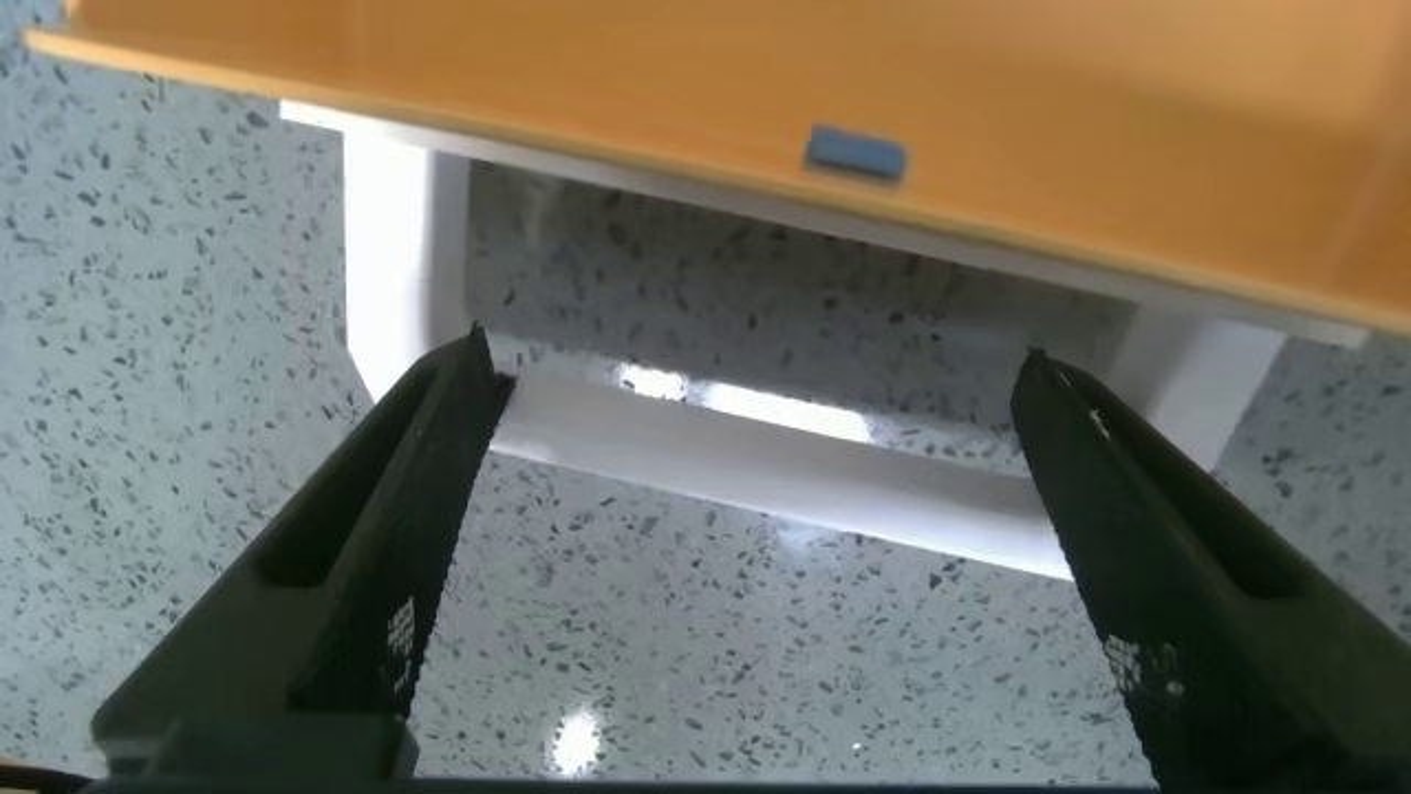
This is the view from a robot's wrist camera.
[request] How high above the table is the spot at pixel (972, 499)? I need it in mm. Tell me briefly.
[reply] Its height is 36 mm.
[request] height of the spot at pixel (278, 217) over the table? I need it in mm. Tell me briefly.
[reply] Its height is 0 mm.
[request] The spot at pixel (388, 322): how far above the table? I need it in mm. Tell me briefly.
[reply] Its height is 38 mm.
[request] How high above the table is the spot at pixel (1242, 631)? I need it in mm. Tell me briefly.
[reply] It's 86 mm up.
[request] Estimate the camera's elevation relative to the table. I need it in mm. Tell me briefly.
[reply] It's 149 mm up.
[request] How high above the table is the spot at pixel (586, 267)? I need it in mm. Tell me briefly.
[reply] It's 0 mm up.
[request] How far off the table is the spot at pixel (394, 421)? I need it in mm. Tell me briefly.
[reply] It's 64 mm up.
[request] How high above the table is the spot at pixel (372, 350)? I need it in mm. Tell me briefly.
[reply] Its height is 38 mm.
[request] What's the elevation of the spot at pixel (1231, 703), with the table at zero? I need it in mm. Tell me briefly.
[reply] Its height is 88 mm.
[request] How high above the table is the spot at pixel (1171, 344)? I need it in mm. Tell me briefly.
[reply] Its height is 31 mm.
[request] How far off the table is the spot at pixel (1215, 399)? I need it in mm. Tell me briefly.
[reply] Its height is 34 mm.
